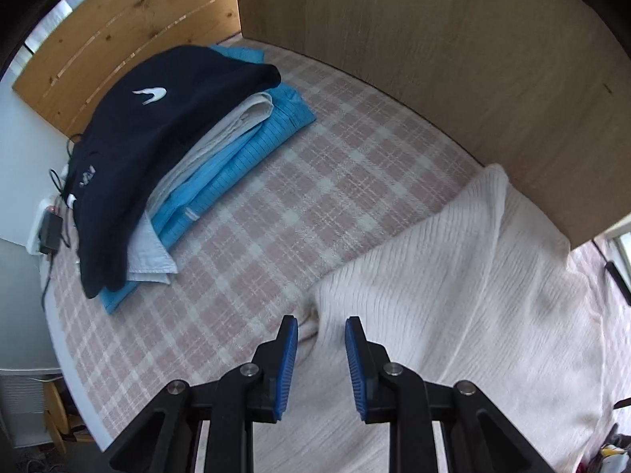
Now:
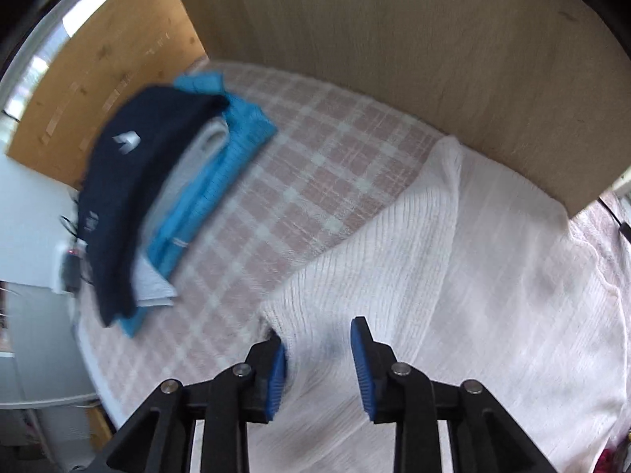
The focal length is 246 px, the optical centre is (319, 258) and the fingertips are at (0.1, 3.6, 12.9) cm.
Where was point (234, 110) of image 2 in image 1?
[276, 89]
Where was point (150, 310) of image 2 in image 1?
[140, 286]
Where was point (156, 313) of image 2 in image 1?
[146, 290]
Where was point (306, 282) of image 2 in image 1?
[352, 278]
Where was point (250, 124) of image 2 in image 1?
[293, 106]
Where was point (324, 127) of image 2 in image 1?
[364, 127]
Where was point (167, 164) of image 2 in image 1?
[200, 125]
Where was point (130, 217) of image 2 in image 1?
[144, 174]
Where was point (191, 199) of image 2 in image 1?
[214, 169]
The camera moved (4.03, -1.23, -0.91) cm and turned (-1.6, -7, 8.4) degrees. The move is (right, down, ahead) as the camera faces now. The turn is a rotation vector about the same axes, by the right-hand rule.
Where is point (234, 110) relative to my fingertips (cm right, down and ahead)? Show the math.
Same point in image 1: (276, 89)
Lens distortion: significant, but it mostly cancels in the depth
With the camera's turn undone = (276, 89) rotated by (1.6, 7, -8.4) degrees = (281, 88)
Disparity in x = 281 - 234 = 47 px
Pixels from centre = 281 - 319 = -38 px
Depth = (focal length × move right - pixels from centre × move ahead) / disparity = (246 × 4.03 - (-38) × (-0.91)) / 47 = (991.38 - 34.58) / 47 = 956.8 / 47 = 20.4 cm
Right of the camera ≈ -8.5 cm
Down from the camera ≈ -14.9 cm
Offset = (right, down, depth) - fingertips = (-8.5, -14.9, 20.4) - (0.1, 3.6, 12.9) = (-8.6, -18.5, 7.5) cm
If I closed now, would that point be between the fingertips? no
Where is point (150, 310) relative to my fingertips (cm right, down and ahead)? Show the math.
Same point in image 1: (140, 286)
Lens distortion: too large to triangulate
Estimated depth ≈ 21.3 cm
Right of the camera ≈ -18.1 cm
Down from the camera ≈ 5.6 cm
Offset = (right, down, depth) - fingertips = (-18.1, 5.6, 21.3) - (0.1, 3.6, 12.9) = (-18.2, 2.0, 8.4) cm
If I closed now, would that point be between the fingertips? no
